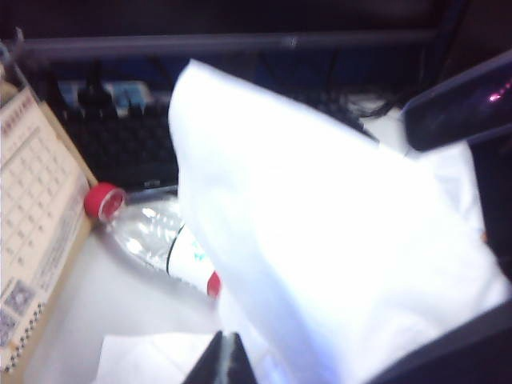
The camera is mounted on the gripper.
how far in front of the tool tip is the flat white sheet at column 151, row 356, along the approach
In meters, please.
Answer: That'd be 0.109 m.
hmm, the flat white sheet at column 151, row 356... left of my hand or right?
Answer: Going by the photo, left.
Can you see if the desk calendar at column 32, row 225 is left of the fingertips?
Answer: Yes.
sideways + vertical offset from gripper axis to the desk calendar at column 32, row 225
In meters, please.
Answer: Move the gripper 0.154 m to the left and 0.065 m down.
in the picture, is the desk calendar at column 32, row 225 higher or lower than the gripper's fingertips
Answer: In the picture, the desk calendar at column 32, row 225 appears higher than the gripper's fingertips.
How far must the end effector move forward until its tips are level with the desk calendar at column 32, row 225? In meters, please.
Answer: That'd be 0.147 m.
